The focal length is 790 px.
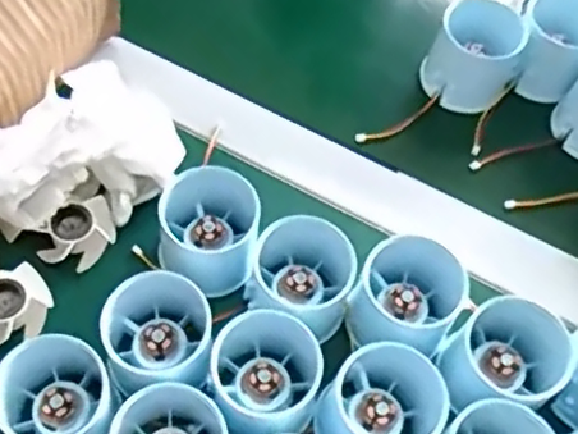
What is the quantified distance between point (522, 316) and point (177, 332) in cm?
17.0

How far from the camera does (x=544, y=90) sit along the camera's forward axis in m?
0.529

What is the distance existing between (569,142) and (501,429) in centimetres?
20.4

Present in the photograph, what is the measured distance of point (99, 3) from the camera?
1.555ft

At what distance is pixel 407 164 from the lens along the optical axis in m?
0.500

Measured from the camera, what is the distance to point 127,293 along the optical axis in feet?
1.252

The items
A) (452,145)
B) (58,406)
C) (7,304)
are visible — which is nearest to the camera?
(58,406)

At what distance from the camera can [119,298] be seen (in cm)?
38.0

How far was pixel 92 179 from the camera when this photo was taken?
17.80 inches

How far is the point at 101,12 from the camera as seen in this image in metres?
0.482

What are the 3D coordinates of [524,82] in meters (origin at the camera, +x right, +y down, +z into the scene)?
(0.155, -0.089, 0.529)

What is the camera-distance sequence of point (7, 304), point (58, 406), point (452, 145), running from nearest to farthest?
point (58, 406) < point (7, 304) < point (452, 145)

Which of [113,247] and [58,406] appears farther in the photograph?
[113,247]

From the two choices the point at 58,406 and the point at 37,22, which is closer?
the point at 58,406

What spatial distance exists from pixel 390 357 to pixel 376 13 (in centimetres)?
66.2

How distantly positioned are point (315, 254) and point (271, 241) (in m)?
0.035

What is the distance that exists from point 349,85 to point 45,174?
0.698m

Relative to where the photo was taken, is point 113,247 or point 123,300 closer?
point 123,300

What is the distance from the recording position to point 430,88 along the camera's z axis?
20.61 inches

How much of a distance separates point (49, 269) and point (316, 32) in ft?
2.075

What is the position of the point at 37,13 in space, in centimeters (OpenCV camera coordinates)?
(-14.1, -11.4, 43.6)

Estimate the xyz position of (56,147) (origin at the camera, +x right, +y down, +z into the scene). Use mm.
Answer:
(-118, -35, 396)

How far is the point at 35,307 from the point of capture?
1.325 feet
